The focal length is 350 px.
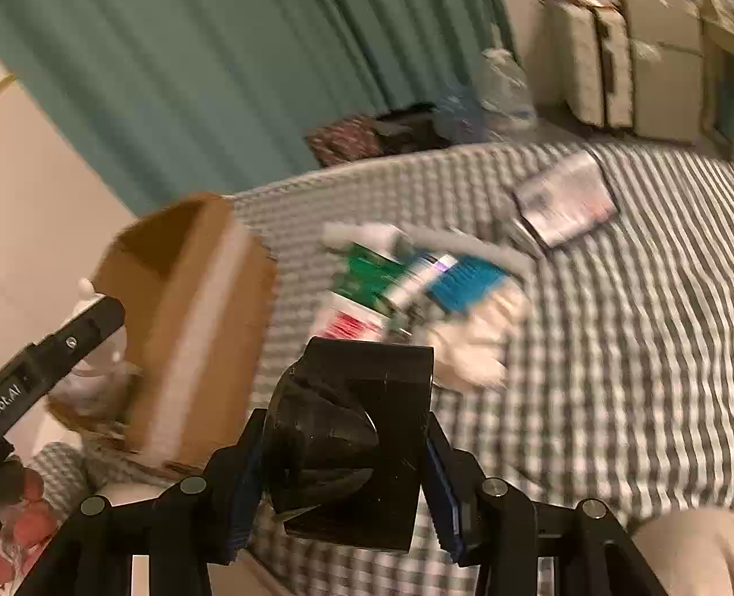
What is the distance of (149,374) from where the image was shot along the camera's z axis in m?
0.216

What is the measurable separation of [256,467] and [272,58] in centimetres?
146.0

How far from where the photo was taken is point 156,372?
220 millimetres

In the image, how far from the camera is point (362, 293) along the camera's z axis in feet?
1.035

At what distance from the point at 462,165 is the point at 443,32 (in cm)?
154.6

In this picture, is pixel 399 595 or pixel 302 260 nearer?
pixel 399 595

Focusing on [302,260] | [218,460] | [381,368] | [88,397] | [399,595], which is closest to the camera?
[218,460]

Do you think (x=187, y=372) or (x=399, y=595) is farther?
(x=187, y=372)

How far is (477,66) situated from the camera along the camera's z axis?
1452 millimetres

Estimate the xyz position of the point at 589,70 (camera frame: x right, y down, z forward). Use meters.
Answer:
(0.877, -0.906, 0.950)

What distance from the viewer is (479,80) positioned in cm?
115.2

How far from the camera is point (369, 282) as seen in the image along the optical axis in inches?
12.51

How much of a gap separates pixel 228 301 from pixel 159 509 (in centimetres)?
26.8

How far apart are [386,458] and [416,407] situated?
0.018 m

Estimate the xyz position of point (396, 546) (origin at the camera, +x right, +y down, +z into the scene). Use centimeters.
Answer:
(1.0, 7.7, 8.9)

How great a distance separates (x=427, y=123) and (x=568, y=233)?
4.876 feet

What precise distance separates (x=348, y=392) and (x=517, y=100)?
4.611 feet

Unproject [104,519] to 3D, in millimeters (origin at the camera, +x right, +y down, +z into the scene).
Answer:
(-59, 49, 51)

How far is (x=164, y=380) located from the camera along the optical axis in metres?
0.225

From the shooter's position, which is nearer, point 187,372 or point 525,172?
point 187,372

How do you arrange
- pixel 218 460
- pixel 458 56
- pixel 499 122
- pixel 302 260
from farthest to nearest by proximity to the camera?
pixel 458 56 > pixel 499 122 > pixel 302 260 > pixel 218 460

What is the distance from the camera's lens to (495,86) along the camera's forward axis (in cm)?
109.8

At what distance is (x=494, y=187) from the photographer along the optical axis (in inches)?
14.11
